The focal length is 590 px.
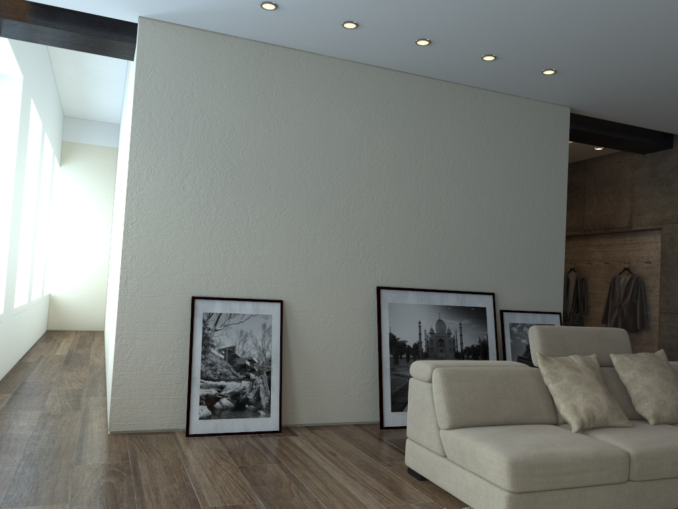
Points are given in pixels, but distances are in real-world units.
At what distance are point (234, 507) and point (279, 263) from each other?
6.79 feet

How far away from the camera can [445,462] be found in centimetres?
321

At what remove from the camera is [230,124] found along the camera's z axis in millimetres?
4501

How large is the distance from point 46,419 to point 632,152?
6.90m

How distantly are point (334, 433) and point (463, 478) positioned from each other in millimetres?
1625

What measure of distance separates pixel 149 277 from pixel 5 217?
8.02 feet

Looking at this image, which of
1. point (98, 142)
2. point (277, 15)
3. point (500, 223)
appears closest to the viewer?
point (277, 15)

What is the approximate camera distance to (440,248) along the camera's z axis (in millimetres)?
5169

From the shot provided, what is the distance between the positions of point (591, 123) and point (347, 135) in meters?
2.98

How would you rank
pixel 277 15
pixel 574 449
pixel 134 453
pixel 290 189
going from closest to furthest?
pixel 574 449 < pixel 134 453 < pixel 277 15 < pixel 290 189

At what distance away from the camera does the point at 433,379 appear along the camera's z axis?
338 cm

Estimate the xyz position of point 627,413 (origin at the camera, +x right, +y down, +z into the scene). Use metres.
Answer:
(1.81, 1.00, 3.69)

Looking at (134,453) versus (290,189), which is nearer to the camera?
(134,453)

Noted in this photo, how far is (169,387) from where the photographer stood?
428 cm

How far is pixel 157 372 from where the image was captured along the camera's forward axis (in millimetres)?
4251

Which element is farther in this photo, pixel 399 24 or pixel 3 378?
pixel 3 378

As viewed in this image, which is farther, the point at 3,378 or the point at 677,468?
the point at 3,378

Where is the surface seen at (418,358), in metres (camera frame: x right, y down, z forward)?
(0.66, 0.87, 4.92)

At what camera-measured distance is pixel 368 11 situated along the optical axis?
157 inches

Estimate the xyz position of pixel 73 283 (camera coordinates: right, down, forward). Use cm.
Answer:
(-492, 53, 1086)

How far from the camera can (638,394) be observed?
3.64 meters

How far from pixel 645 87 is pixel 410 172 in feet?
7.21

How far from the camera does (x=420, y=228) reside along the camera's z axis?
16.7 feet
